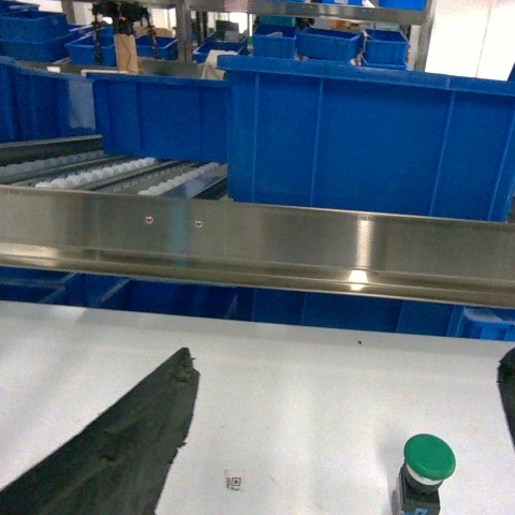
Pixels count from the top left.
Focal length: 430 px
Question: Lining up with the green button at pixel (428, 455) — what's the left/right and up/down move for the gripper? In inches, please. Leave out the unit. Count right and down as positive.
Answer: [+3.0, +8.2]

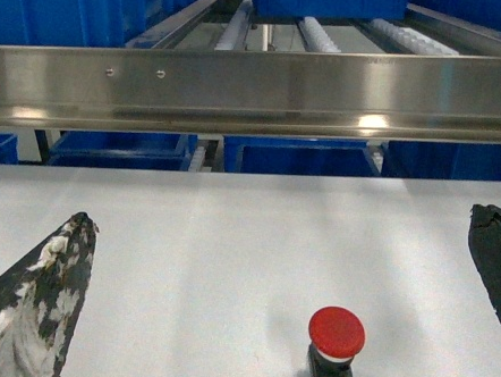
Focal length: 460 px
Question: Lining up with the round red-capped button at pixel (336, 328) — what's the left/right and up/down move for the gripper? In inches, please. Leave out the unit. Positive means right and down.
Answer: [+2.1, +8.3]

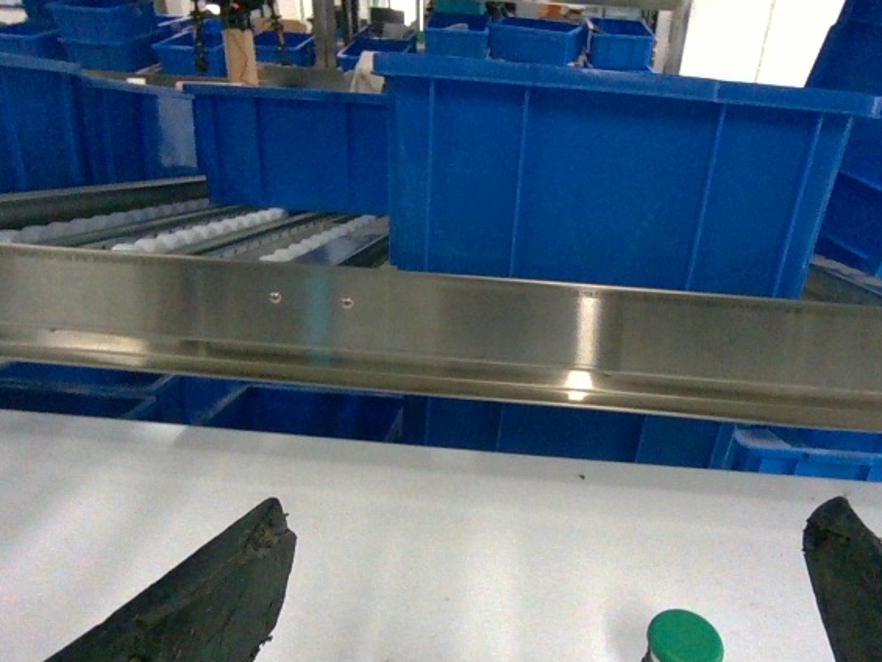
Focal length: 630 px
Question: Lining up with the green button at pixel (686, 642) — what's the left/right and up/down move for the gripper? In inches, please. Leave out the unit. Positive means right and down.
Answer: [+3.4, +7.9]

